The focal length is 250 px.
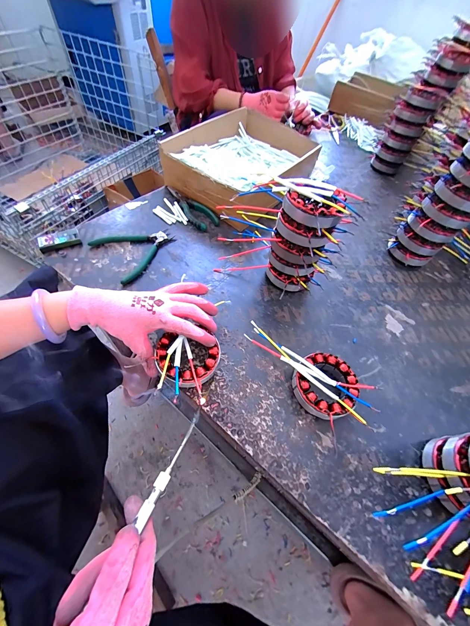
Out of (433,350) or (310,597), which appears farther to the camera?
(310,597)

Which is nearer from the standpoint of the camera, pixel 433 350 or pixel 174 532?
pixel 433 350

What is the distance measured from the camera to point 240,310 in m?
0.425

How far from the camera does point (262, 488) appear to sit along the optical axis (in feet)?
2.036

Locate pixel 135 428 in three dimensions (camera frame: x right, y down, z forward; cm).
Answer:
(-32.0, 37.2, 79.8)

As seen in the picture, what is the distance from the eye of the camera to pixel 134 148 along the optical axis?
3.474ft

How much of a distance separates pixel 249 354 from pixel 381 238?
43.5 cm

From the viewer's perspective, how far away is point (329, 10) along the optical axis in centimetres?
135.8

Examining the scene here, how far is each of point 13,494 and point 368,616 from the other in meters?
0.623

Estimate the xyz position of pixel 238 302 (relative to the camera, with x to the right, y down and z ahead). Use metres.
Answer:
(0.006, -0.018, 0.434)

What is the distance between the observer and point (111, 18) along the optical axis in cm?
127.1

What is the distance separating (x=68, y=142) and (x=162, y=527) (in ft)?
6.032

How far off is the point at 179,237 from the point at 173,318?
0.239 meters

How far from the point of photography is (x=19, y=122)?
50.08 inches

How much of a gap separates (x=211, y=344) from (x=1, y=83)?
5.427 feet

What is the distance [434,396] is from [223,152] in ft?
2.204

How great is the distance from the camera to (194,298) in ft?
1.157

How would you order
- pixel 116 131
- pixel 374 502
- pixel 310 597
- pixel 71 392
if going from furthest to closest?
pixel 116 131 → pixel 310 597 → pixel 71 392 → pixel 374 502

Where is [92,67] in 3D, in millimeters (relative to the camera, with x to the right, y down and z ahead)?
(-619, -1071, 1082)

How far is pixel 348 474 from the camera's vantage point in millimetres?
306

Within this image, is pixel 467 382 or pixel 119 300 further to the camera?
pixel 467 382

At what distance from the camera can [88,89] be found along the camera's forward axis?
1.176 metres

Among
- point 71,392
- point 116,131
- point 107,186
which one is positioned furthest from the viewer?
point 116,131
